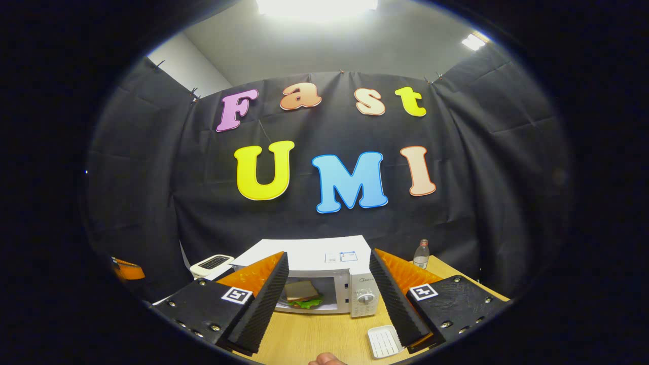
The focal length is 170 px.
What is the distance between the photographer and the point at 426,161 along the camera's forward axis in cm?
79.4

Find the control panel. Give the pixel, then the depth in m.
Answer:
(364,294), 0.322 m

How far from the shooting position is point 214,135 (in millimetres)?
751

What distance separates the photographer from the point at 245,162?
761 mm

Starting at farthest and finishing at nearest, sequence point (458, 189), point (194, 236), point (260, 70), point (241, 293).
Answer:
1. point (260, 70)
2. point (458, 189)
3. point (194, 236)
4. point (241, 293)

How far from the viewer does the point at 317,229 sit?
0.760 meters

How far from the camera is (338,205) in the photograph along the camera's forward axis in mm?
774

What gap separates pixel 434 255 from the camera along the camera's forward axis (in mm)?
690

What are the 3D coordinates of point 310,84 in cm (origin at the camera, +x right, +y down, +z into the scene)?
(-9.4, -71.8, 82.9)

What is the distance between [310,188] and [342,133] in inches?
14.42

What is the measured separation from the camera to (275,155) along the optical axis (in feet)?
2.538

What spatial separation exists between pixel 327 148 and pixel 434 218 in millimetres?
730

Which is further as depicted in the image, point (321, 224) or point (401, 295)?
point (321, 224)

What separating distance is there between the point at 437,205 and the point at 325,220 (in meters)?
0.634

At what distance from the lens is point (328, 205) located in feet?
2.534

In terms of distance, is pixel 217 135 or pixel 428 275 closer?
pixel 428 275

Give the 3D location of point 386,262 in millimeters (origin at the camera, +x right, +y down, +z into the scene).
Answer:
(52, 74, 116)

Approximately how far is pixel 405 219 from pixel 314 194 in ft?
1.631
